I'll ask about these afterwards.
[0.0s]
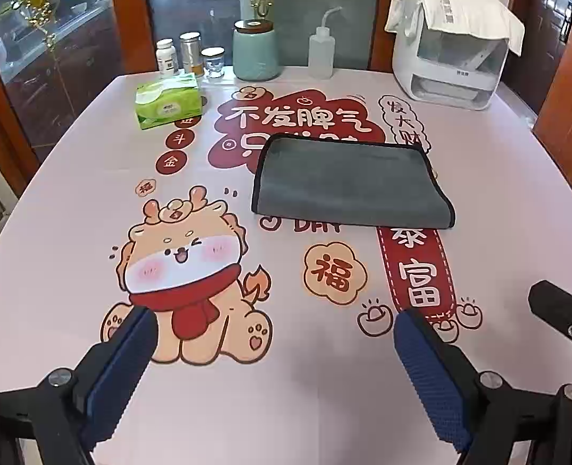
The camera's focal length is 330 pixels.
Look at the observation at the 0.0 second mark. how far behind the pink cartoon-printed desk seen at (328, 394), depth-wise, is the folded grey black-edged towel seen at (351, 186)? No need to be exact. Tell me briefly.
Something like 17 centimeters.
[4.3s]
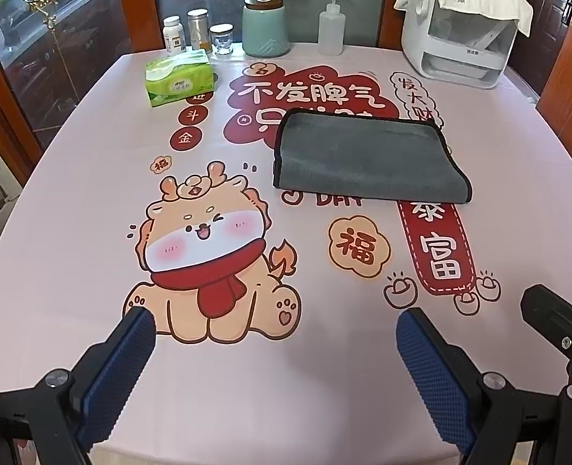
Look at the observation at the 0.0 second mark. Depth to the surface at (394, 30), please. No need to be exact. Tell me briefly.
Roughly 68 centimeters.
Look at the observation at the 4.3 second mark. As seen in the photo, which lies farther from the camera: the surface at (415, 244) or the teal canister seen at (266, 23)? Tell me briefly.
Probably the teal canister seen at (266, 23).
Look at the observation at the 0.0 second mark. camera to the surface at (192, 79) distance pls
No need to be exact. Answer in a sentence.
Its depth is about 60 centimeters.
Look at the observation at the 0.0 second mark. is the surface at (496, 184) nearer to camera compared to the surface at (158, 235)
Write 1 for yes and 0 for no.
0
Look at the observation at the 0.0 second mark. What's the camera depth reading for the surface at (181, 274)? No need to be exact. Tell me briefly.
About 40 centimeters.
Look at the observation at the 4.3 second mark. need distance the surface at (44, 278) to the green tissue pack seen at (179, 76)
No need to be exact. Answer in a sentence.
My estimate is 43 centimeters.
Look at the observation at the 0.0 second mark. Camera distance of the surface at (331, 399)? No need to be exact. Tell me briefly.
Maybe 31 centimeters.
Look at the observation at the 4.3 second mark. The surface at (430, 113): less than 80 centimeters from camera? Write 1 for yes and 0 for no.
1
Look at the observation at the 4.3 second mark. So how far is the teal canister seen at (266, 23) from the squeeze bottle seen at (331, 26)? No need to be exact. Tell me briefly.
About 15 centimeters, straight-line.
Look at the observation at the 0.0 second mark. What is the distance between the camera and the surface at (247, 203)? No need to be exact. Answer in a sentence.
I'd say 48 centimeters.
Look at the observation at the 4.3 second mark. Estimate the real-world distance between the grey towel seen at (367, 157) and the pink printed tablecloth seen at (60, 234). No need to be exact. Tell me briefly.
~48 centimeters
